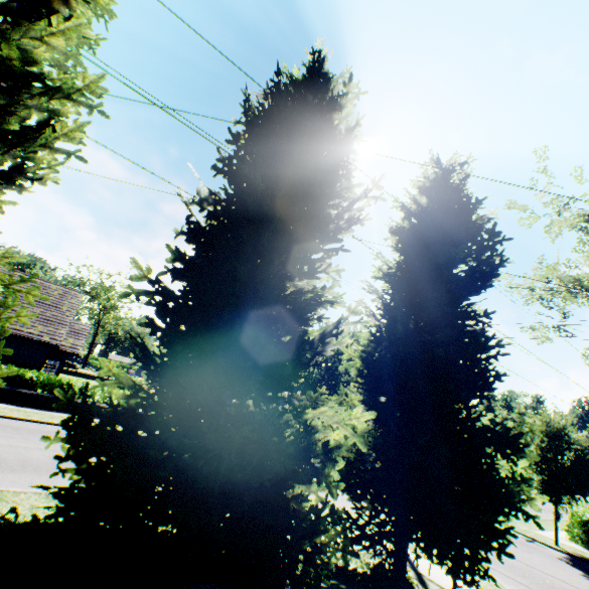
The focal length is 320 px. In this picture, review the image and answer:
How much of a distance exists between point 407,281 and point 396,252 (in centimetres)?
263

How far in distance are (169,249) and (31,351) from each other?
20.1m

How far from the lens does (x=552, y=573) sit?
38.1 feet

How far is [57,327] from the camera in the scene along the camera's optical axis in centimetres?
2154

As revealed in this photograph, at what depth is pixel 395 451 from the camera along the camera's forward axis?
22.1ft

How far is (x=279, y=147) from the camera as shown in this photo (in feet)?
20.9

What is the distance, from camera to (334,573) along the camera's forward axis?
6.74 metres

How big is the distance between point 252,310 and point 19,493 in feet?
25.2

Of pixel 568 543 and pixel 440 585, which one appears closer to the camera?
pixel 440 585

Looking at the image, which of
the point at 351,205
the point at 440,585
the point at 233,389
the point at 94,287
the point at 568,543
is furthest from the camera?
the point at 94,287

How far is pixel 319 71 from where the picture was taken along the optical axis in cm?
640

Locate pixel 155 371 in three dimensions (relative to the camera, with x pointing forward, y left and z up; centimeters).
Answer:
(501, 216, -118)

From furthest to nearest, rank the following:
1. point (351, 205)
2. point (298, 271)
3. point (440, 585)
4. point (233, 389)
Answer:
point (440, 585)
point (351, 205)
point (298, 271)
point (233, 389)

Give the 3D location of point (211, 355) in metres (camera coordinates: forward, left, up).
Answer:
(5.16, 1.32, -0.98)

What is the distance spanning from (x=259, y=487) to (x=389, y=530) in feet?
15.9

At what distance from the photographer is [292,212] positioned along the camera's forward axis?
5980 mm

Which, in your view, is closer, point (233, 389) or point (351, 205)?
point (233, 389)

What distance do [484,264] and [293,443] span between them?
754cm

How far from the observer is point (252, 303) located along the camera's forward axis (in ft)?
20.2

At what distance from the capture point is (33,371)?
60.4 feet

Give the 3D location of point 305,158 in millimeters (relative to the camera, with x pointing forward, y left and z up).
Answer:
(5401, -189, 2288)

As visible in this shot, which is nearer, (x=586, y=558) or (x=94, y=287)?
(x=586, y=558)

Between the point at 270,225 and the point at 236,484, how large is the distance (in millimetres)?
3911
